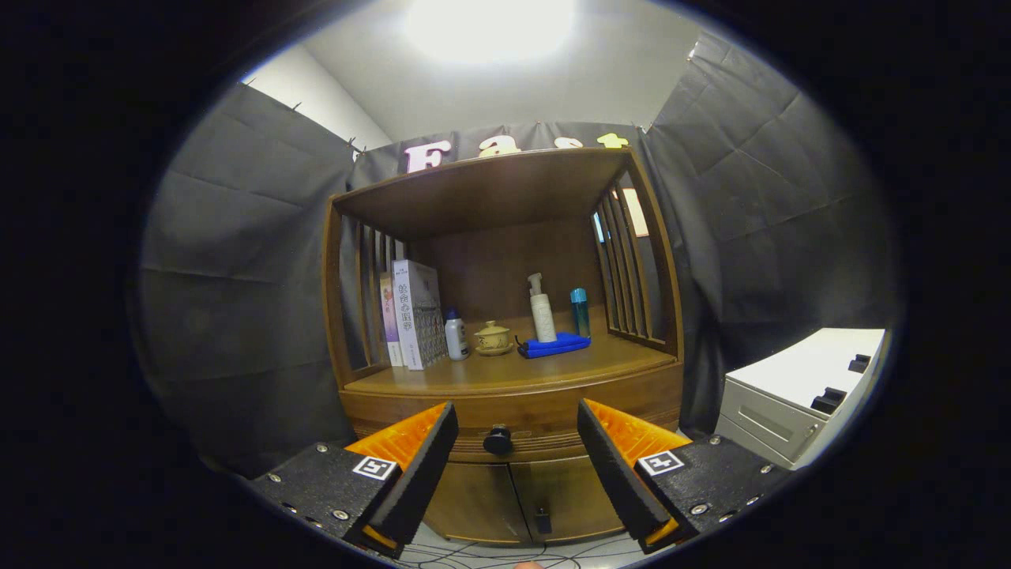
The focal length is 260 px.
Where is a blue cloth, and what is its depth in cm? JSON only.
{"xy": [553, 345], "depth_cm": 50.0}
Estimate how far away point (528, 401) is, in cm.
31.4
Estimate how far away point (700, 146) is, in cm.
77.8
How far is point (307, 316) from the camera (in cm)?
76.6
